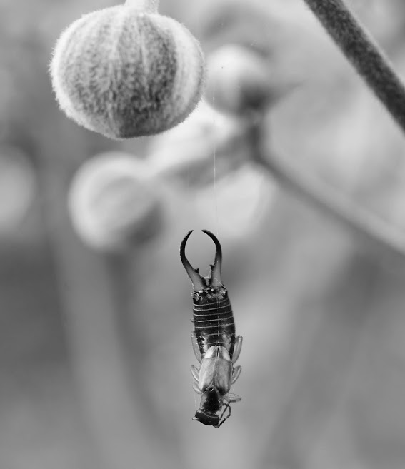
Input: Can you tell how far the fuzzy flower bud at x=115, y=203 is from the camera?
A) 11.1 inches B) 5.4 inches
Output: B) 5.4 inches
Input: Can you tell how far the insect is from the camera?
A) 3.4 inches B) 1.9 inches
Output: A) 3.4 inches
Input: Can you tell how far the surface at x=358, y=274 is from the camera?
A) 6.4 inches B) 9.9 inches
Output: A) 6.4 inches
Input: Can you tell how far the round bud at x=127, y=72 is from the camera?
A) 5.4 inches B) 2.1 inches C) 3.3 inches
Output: C) 3.3 inches
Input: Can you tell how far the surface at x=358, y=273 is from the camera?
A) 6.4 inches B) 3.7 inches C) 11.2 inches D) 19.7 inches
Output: A) 6.4 inches
